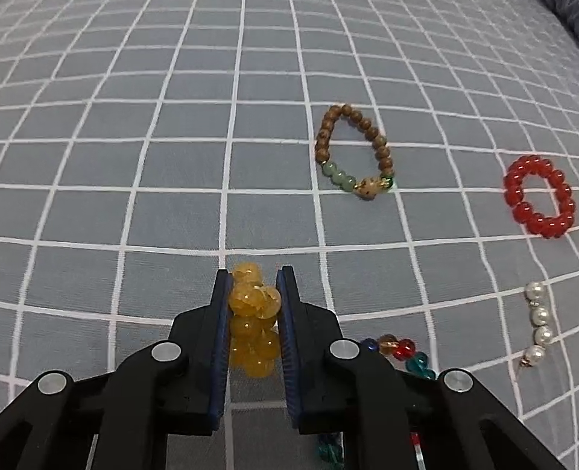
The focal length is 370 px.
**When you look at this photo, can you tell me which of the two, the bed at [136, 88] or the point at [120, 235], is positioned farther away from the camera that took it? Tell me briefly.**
I'd go with the bed at [136, 88].

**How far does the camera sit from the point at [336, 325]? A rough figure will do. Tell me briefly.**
Close to 91 mm.

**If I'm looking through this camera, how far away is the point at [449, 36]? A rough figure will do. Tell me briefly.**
Looks like 355 mm.

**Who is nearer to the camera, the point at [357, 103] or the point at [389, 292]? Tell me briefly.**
The point at [389, 292], by the look of it.

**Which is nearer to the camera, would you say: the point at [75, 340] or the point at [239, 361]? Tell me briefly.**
The point at [239, 361] is nearer.

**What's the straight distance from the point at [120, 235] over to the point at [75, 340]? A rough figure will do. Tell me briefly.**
The distance is about 59 mm.

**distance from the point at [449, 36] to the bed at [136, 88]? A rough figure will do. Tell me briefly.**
345 mm or so.

